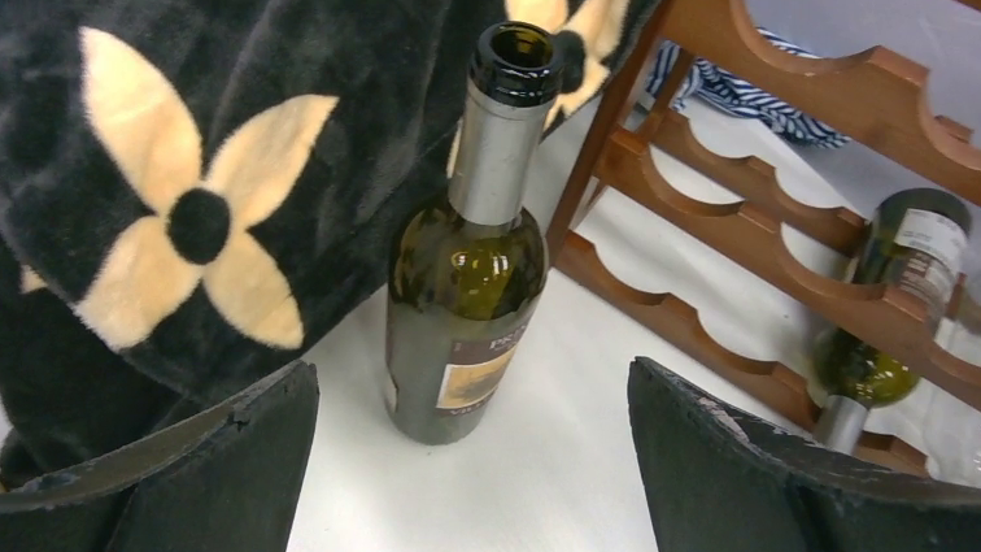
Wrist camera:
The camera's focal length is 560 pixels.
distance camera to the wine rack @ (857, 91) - 262 millimetres
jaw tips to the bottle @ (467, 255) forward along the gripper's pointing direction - 79 millimetres
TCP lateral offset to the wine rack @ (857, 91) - 182 millimetres to the right
